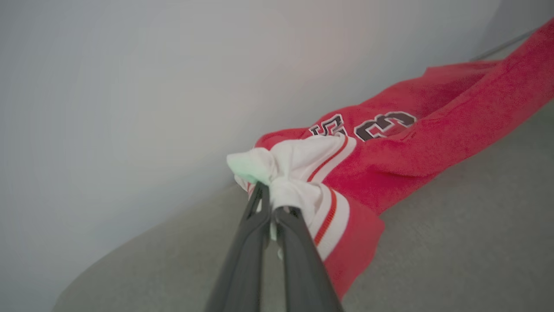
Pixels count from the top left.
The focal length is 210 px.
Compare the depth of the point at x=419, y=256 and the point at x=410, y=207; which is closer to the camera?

the point at x=419, y=256

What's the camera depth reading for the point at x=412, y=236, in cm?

around 22.0 centimetres

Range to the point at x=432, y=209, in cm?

around 23.4 centimetres

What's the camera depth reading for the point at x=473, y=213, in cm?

around 22.1 centimetres

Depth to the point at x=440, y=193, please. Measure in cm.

around 24.4 centimetres

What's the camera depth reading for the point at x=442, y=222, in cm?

around 22.2 centimetres

